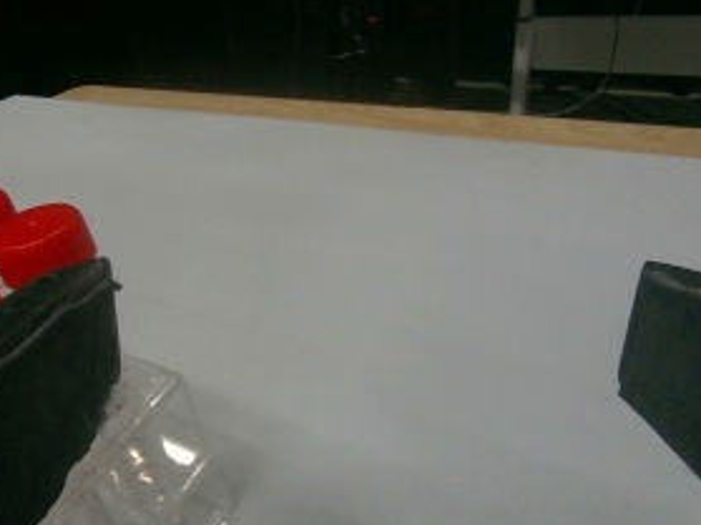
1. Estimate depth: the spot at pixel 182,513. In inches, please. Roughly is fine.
Around 6 inches
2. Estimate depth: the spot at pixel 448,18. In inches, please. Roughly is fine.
Around 64 inches
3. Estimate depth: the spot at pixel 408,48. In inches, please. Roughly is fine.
Around 80 inches
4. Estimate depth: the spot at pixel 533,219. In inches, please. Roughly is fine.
Around 13 inches
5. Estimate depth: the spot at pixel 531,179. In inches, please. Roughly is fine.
Around 14 inches
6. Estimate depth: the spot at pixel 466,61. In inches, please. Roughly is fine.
Around 84 inches
